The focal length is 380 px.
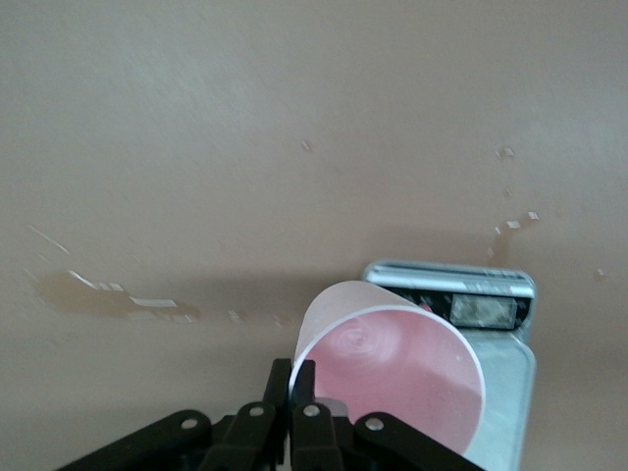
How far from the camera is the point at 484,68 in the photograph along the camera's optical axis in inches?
11.58

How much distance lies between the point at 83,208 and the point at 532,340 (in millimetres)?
380

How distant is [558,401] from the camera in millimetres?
349

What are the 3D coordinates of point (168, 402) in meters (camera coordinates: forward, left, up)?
(0.296, 0.117, -0.128)

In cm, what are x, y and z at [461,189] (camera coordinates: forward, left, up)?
(30.6, -11.7, 4.0)

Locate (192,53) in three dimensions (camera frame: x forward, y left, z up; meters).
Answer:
(0.263, 0.086, 0.130)

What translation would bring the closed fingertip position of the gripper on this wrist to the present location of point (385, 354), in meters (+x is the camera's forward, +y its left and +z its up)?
(0.048, -0.048, -0.002)

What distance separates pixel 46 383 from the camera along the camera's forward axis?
28.0 centimetres

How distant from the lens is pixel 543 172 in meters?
0.31

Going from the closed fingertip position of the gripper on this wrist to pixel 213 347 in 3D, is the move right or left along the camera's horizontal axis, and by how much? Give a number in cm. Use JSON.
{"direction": "left", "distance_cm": 7.0}

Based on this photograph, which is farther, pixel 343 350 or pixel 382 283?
pixel 382 283

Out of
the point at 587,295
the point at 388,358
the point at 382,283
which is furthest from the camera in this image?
the point at 587,295

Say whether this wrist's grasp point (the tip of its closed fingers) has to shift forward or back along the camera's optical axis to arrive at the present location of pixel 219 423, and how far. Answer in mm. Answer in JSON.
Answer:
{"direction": "back", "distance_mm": 45}

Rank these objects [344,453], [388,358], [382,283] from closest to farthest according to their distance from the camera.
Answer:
[344,453], [388,358], [382,283]

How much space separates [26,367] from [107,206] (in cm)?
13.4

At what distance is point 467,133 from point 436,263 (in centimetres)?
10.6

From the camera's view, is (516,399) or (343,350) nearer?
(343,350)

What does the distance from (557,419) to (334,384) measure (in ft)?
0.91

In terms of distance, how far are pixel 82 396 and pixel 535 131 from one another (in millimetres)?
412

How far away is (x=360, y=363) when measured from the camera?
0.704ft

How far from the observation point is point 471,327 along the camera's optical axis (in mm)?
295

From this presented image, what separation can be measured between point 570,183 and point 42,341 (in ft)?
1.43

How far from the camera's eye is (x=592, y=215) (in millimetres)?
327

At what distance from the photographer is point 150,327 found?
286mm

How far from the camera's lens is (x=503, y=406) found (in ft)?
0.95

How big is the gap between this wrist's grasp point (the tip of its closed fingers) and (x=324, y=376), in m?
0.04

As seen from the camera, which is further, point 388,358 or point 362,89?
point 362,89
